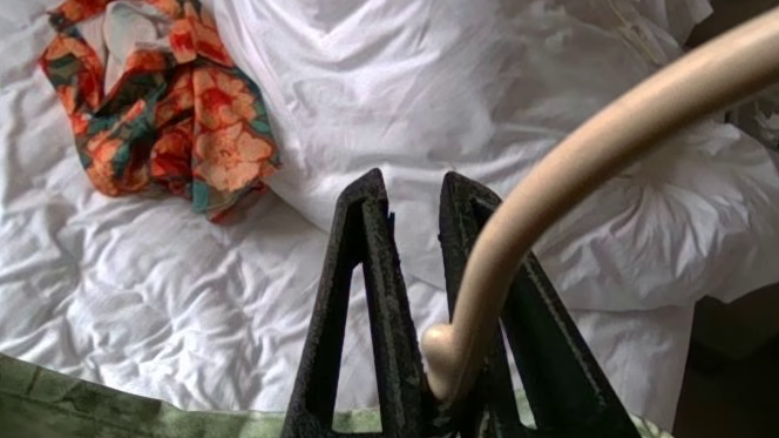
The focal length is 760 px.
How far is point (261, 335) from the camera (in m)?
0.881
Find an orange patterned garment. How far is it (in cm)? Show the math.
Pixel: (173, 133)
Opposite edges: (77, 150), (225, 51)
Span in the image = √((225 − 77)² + (150 − 51)²) = 178 px
Actual span ≈ 22.9 cm
Distance = focal length × actual span / span in the image = 760 × 22.9 / 178 = 97.8 cm
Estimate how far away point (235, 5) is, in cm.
101.9
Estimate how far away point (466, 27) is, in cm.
87.6
